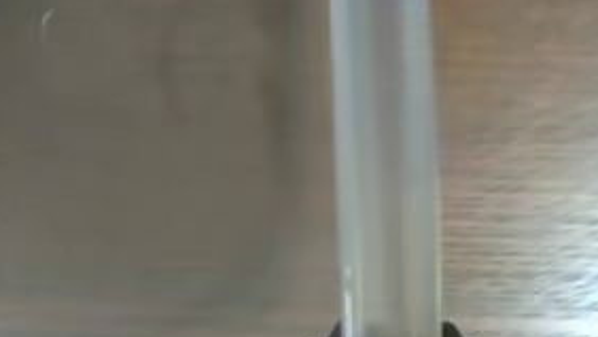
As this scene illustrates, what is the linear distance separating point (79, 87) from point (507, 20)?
0.101 m

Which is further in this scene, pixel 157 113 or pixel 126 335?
pixel 126 335

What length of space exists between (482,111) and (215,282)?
0.270 ft

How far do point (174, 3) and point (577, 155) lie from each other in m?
0.103

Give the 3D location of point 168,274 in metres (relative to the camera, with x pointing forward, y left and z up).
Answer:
(0.188, 0.033, -0.027)

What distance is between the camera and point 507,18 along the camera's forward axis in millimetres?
151

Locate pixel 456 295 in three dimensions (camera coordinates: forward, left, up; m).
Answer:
(0.183, -0.042, -0.034)

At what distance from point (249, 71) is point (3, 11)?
0.056m

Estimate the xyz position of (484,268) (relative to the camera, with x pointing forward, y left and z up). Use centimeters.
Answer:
(17.9, -4.9, -2.6)

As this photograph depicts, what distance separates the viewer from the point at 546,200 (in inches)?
6.67

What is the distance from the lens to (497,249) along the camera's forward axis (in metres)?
0.176

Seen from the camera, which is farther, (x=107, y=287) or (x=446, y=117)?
(x=107, y=287)

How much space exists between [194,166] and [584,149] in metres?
0.096

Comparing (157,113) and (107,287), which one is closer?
(157,113)

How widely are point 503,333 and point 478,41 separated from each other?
0.273 ft

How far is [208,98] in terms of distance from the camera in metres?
0.166

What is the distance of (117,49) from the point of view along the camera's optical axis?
0.535ft

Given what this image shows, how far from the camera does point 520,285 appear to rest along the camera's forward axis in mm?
181

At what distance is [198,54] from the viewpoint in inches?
6.37

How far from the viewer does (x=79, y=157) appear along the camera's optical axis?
0.175 m

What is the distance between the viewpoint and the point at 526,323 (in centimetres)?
18.6
